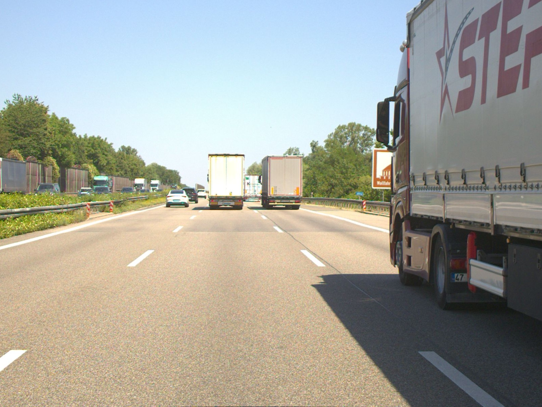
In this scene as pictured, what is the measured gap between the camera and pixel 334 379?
30.2 feet

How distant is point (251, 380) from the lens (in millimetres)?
9166

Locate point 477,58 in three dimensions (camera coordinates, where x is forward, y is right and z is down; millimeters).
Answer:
(12466, 2212, -1543)

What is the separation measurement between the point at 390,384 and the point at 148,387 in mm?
1879

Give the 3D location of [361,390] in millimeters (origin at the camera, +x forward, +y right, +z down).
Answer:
(8738, 684, 1391)

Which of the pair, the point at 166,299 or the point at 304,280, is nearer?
the point at 166,299

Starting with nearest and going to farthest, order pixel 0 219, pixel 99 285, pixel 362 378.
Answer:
pixel 362 378
pixel 99 285
pixel 0 219

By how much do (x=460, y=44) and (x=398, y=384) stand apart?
5642 millimetres

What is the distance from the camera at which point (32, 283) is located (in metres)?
18.5

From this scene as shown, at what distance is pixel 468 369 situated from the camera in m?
9.84

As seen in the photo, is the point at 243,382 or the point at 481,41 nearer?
the point at 243,382

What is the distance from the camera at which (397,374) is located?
9.56 metres

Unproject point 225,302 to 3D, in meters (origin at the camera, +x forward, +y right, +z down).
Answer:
(15.51, -0.61, 1.31)

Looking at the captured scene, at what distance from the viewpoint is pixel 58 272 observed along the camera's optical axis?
67.0 ft

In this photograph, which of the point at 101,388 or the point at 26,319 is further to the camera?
the point at 26,319

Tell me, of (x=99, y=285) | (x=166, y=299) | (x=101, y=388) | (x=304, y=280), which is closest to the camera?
(x=101, y=388)

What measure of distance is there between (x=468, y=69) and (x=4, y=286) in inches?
328

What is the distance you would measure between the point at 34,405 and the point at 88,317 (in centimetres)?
543

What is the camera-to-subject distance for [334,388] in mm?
8915

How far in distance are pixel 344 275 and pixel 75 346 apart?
9.55 meters

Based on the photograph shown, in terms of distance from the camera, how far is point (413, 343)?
11.5 metres

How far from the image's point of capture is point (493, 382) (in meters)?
9.26

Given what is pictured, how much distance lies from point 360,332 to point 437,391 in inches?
135
